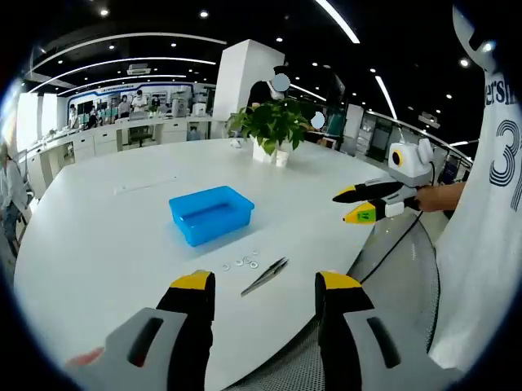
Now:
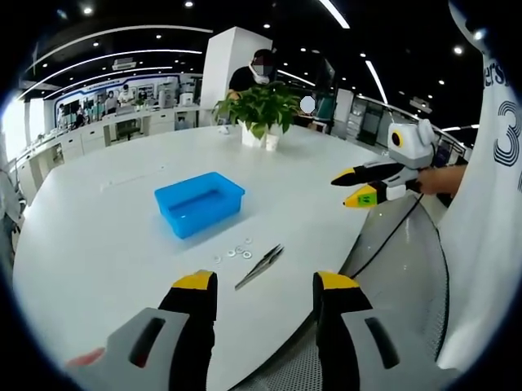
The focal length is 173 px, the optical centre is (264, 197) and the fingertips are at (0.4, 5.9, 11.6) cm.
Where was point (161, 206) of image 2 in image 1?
[174, 215]
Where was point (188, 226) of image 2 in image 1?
[200, 236]
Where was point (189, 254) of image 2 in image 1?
[199, 261]
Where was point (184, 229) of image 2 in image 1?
[196, 238]
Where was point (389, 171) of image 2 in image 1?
[389, 189]
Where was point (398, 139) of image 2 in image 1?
[398, 158]
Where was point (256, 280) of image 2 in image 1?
[261, 288]
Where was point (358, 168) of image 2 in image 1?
[359, 186]
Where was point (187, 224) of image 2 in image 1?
[198, 233]
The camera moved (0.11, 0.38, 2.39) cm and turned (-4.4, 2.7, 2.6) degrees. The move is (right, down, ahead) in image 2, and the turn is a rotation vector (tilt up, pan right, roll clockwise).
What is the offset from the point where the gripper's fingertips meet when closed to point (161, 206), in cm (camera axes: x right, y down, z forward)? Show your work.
In image 1: (174, 215)
Lens distortion: too large to triangulate
Estimated depth ~ 28.9 cm
Right of the camera ~ -19.7 cm
Down from the camera ~ 1.7 cm
Offset = (right, down, depth) - fingertips = (-19.7, 1.7, 28.9) - (0.4, 5.9, 11.6) = (-20.1, -4.2, 17.3) cm
Between the fingers? no
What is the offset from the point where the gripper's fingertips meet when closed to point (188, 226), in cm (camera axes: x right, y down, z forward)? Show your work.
In image 1: (200, 236)
Lens distortion: small
With the camera's turn undone = (200, 236) rotated by (4.4, -2.7, -2.6) degrees = (193, 226)
Disparity in x = 193 - 188 = 5 px, too small to triangulate
Estimated depth ~ 28.5 cm
Right of the camera ~ -13.4 cm
Down from the camera ~ 5.3 cm
Offset = (right, down, depth) - fingertips = (-13.4, 5.3, 28.5) - (0.4, 5.9, 11.6) = (-13.8, -0.6, 16.9) cm
Between the fingers? no
